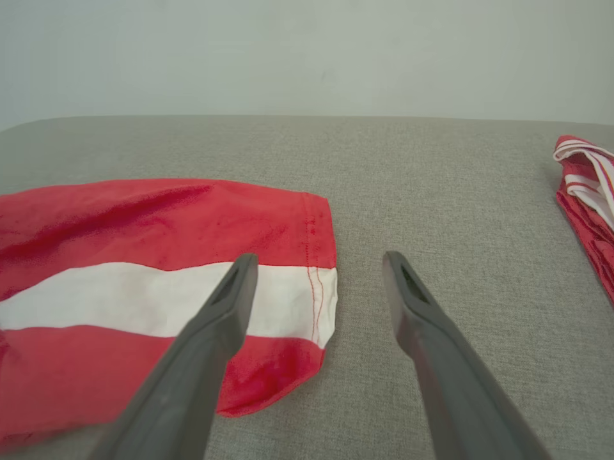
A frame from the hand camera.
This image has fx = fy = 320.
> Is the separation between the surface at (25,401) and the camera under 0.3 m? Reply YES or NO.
YES.
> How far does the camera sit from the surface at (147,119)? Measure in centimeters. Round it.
Approximately 47 cm.
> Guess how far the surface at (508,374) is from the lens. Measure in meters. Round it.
Approximately 0.16 m.
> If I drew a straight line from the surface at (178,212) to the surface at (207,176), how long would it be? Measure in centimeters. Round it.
They're about 13 cm apart.
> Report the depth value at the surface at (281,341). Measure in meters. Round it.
Somewhere near 0.16 m.
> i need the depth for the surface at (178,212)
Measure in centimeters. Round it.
Maybe 20 cm.
